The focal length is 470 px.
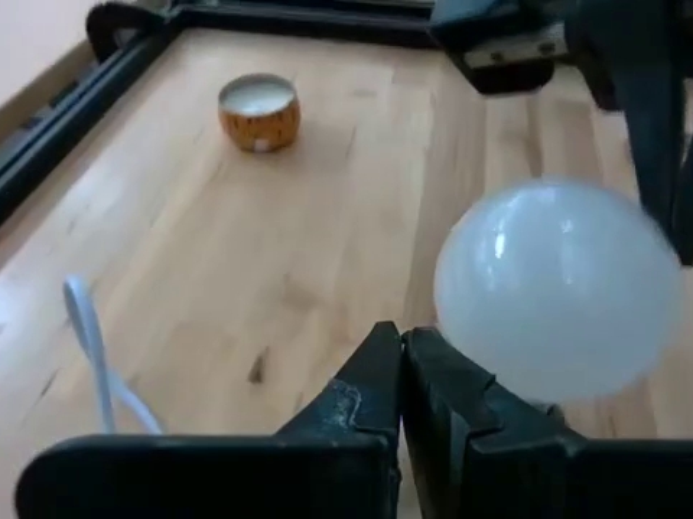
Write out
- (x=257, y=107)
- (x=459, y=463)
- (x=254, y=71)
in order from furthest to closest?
1. (x=254, y=71)
2. (x=257, y=107)
3. (x=459, y=463)

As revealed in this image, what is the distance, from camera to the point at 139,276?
11.27 inches

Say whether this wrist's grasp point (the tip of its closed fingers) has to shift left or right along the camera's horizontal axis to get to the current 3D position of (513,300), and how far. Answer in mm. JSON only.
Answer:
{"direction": "right", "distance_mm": 24}

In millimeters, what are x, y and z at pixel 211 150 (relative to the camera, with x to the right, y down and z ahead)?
(-104, -84, 364)

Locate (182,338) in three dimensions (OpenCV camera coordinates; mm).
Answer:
(-90, 43, 258)

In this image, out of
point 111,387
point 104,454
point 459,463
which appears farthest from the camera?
point 111,387

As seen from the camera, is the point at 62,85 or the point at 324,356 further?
the point at 62,85

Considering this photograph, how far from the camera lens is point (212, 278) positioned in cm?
28.5

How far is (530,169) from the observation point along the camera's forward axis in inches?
13.63

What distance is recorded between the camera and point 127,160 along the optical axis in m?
0.359

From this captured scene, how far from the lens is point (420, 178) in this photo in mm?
341

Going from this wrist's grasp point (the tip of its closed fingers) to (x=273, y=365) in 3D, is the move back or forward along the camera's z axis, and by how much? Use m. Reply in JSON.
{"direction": "forward", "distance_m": 0.138}

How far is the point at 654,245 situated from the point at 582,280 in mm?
26

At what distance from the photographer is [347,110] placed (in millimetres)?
397

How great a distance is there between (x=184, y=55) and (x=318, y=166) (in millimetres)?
220

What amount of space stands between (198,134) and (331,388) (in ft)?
1.144

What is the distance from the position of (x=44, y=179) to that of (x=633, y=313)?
38.1 cm

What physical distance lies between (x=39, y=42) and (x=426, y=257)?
52.3cm

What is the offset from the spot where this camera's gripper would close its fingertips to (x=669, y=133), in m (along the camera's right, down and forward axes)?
(0.078, -0.056, 0.020)

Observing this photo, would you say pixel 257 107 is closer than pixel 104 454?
No

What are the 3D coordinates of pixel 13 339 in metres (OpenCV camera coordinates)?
(-0.183, 0.044, 0.259)

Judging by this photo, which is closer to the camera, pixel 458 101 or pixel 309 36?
pixel 458 101

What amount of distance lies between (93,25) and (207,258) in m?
0.318

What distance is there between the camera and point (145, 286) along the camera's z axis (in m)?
0.281

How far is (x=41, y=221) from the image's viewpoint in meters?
0.318

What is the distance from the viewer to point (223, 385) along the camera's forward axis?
240 millimetres

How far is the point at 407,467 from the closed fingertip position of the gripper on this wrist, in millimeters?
130
